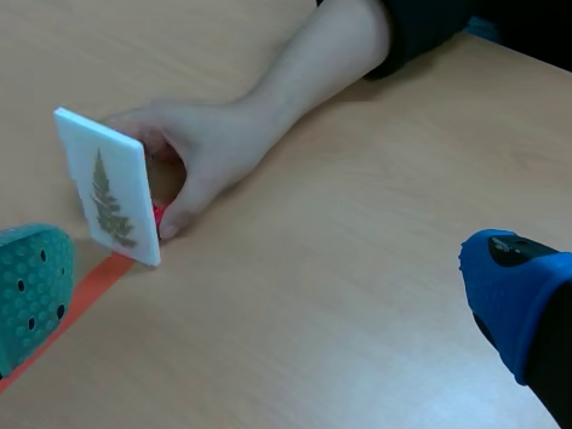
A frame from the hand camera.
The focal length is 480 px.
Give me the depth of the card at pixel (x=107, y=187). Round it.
Maybe 31 centimetres.
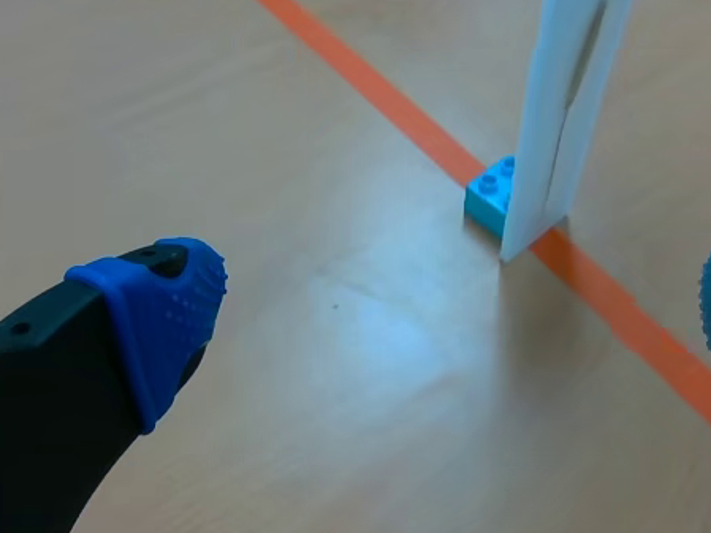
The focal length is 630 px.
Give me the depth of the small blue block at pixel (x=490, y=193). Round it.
Maybe 29 centimetres.
